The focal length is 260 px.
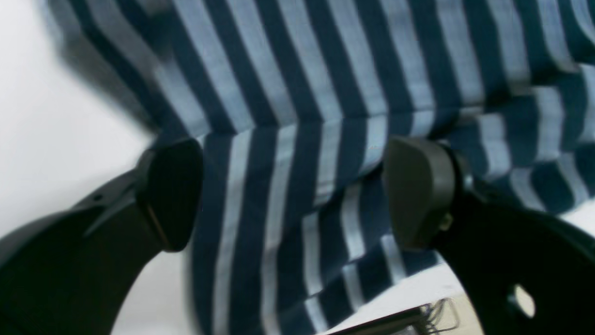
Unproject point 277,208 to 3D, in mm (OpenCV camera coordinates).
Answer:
(-14, 30, 189)

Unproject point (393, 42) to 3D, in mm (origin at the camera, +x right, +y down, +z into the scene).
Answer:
(60, -77, 164)

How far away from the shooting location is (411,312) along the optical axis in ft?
1.643

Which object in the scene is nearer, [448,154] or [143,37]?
[448,154]

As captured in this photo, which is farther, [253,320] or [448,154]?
[253,320]

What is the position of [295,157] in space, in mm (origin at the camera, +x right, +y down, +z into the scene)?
(-2, -7, 180)

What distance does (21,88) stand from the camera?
0.174 m

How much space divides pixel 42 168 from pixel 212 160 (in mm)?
121

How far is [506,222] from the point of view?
0.060 metres

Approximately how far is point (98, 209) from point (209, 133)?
11.9cm

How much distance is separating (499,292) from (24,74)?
27.0cm

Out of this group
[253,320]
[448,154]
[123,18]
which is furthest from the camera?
[253,320]

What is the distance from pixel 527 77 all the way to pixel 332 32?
0.426ft

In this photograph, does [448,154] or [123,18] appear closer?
[448,154]

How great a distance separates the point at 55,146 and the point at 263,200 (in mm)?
147

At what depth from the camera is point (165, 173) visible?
7.9cm

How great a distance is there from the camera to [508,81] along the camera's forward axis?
0.168m

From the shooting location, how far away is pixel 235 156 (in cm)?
17.9

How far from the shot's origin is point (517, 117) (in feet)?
0.555

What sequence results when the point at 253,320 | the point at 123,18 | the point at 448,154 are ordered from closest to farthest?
the point at 448,154 → the point at 123,18 → the point at 253,320

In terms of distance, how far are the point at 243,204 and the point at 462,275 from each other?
0.142 m

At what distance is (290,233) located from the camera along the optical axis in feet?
0.647

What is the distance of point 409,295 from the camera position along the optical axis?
19.3 cm
